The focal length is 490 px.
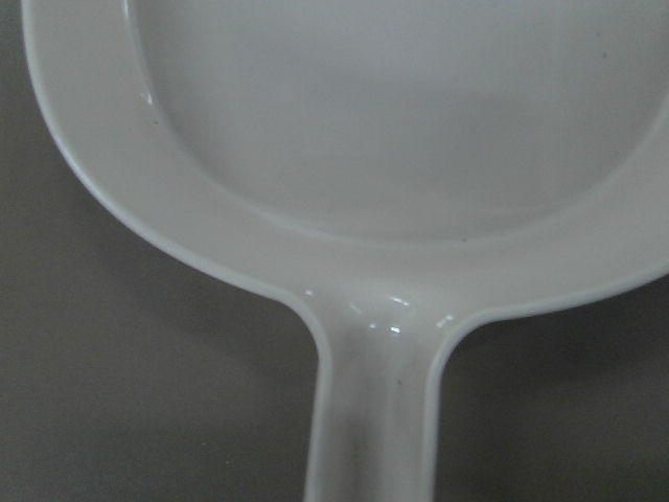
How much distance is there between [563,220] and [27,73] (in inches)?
8.13

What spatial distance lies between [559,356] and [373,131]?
108 millimetres

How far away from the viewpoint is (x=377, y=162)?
0.178m

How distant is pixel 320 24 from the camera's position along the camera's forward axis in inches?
6.86

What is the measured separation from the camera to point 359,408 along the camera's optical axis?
0.452ft

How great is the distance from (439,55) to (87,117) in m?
0.120

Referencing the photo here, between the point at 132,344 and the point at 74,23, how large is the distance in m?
0.116

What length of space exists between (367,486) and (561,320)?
0.092 m

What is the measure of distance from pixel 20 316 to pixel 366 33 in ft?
0.566

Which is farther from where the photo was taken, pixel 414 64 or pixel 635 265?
pixel 414 64

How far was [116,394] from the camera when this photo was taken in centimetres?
19.4

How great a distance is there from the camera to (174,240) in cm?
14.1

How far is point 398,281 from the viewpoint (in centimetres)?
17.6

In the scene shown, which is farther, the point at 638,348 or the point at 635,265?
the point at 638,348

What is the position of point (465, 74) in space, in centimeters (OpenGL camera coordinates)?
(4.7, 6.4, -17.3)

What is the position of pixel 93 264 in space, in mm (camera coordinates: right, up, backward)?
(-94, -4, -189)

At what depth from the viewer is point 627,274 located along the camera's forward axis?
140 millimetres

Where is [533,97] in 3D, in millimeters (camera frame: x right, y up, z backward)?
(70, 55, -172)

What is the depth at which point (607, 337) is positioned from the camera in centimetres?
17.9

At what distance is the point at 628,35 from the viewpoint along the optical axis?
0.168m

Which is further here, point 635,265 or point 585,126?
point 585,126
